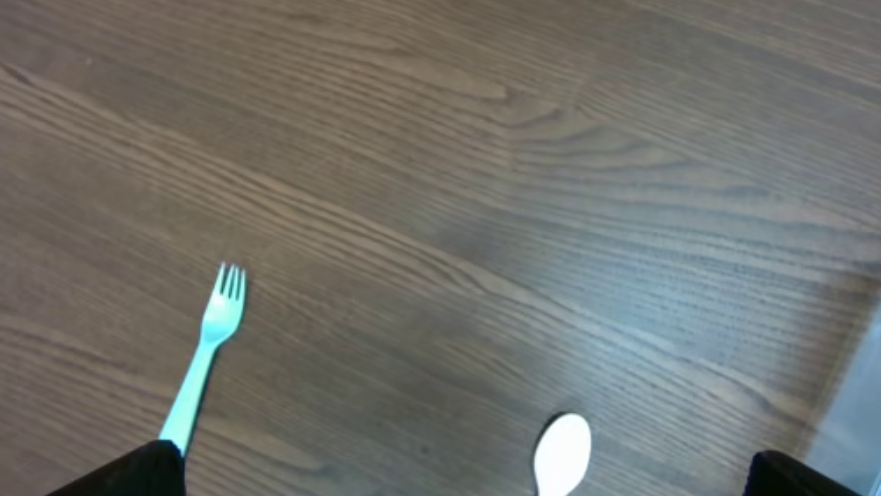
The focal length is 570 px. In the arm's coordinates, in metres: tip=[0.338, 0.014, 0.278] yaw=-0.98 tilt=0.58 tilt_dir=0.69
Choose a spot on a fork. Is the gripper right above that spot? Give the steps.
Fork: pixel (227, 296)
Going straight down, the gripper lands at: (494, 371)
Error right in the picture ≈ -0.182 m
Error up in the picture ≈ 0.048 m
Picture right, in the arm's axes = (cos(yaw), sin(yaw)) = (cos(-0.98), sin(-0.98)) = (0.557, -0.830)
Picture up, in the arm's axes = (-sin(yaw), cos(yaw)) = (0.830, 0.557)
Move = error right × picture right + error up × picture up = -0.182 × (0.557, -0.830) + 0.048 × (0.830, 0.557) = (-0.062, 0.178) m
New position = tip + move = (0.338, 0.014) + (-0.062, 0.178) = (0.276, 0.192) m
Length of the move = √((-0.062)² + 0.178²) = 0.188 m
Lined up (within 0.02 m)? 0.188 ≥ 0.02, so no
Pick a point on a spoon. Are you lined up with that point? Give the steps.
Spoon: pixel (563, 451)
Going straight down, the gripper lands at: (494, 371)
Error right in the picture ≈ 0.045 m
Error up in the picture ≈ -0.048 m
Picture right, in the arm's axes = (cos(yaw), sin(yaw)) = (cos(-0.98), sin(-0.98)) = (0.557, -0.830)
Picture up, in the arm's axes = (-sin(yaw), cos(yaw)) = (0.830, 0.557)
Move = error right × picture right + error up × picture up = 0.045 × (0.557, -0.830) + (-0.048) × (0.830, 0.557) = (-0.015, -0.064) m
New position = tip + move = (0.338, 0.014) + (-0.015, -0.064) = (0.323, -0.050) m
Length of the move = √((-0.015)² + (-0.064)²) = 0.066 m
Lined up (within 0.02 m)? 0.066 ≥ 0.02, so no
